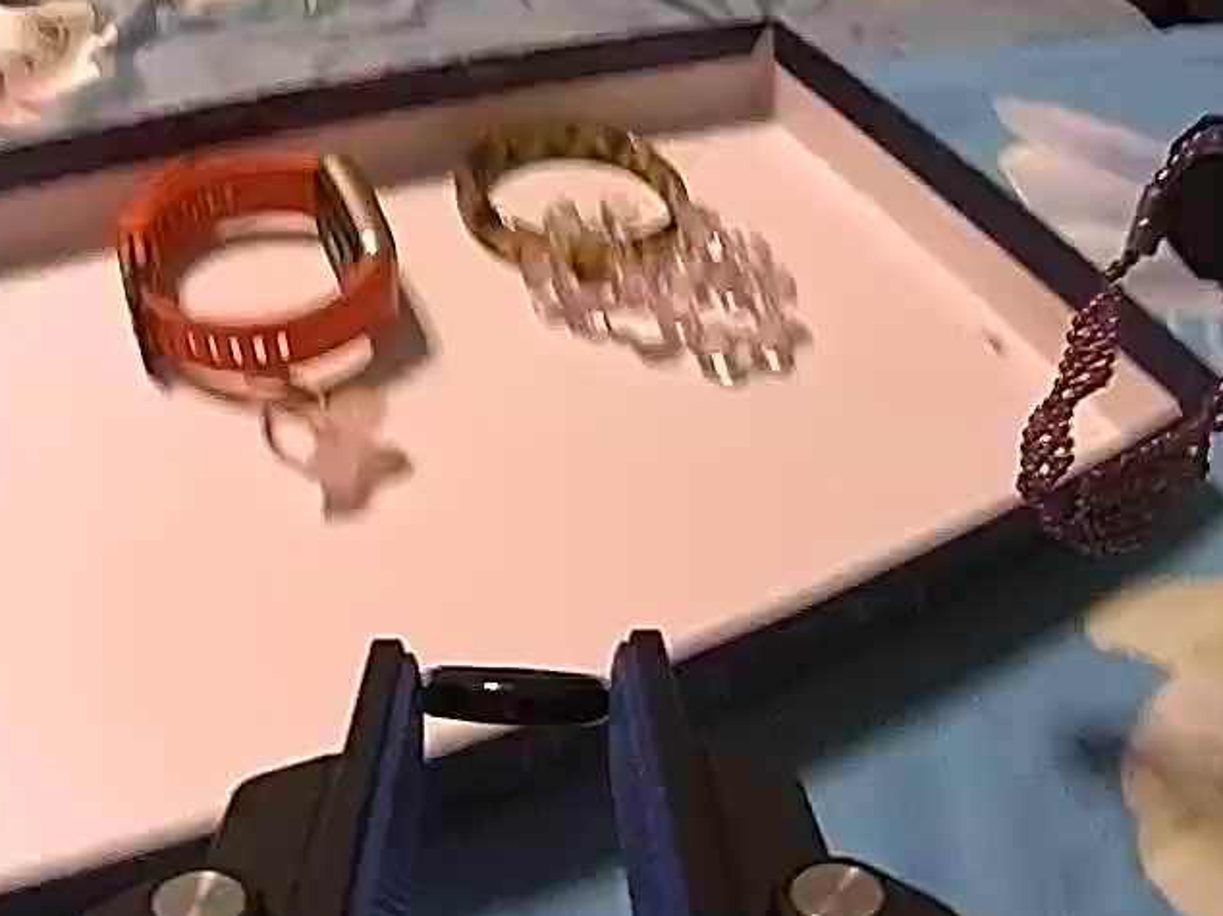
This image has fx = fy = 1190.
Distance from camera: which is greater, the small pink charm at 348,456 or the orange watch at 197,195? orange watch
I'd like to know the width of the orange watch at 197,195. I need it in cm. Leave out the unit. 6.2
